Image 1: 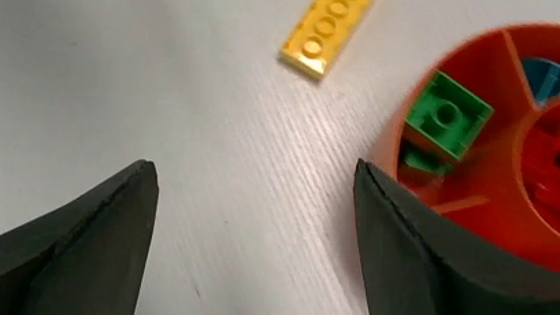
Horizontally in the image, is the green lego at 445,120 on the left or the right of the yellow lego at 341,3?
right

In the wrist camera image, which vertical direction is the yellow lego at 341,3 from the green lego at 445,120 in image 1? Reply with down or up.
up

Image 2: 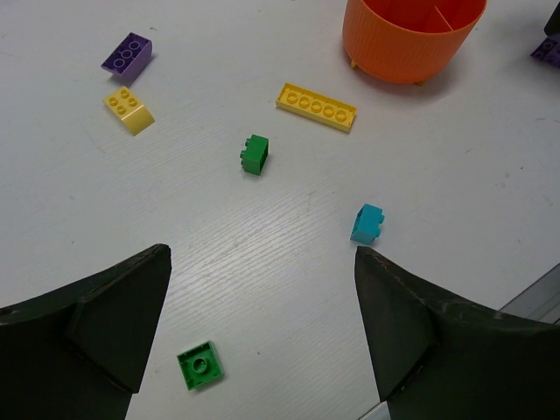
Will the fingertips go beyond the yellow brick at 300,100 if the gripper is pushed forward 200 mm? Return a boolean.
false

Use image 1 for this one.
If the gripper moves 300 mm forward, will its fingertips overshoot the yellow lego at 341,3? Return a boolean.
true

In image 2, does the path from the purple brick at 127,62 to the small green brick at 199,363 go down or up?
down

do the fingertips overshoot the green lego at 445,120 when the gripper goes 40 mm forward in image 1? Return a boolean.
false

